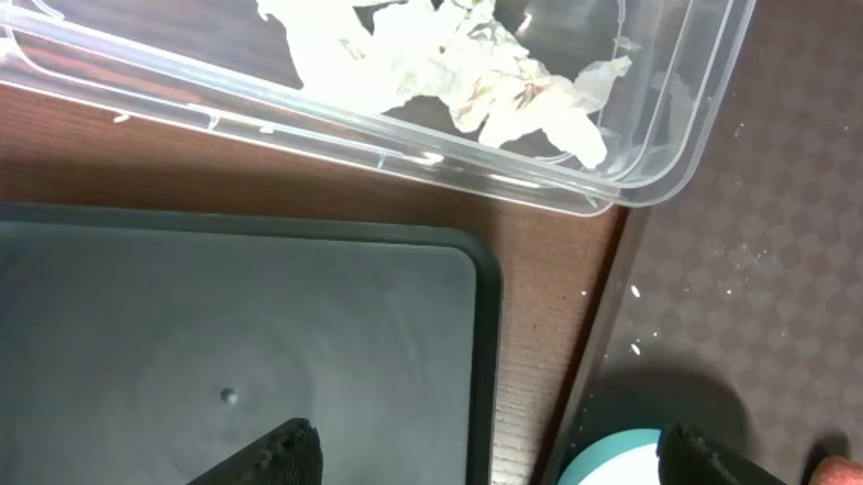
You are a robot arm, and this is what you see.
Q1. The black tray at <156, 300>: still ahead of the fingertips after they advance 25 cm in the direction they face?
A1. Nope

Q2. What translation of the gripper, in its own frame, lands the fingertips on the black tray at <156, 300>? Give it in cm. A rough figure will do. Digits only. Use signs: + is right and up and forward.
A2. [-17, -5, 15]

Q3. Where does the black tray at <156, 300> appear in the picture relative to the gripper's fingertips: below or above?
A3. Above

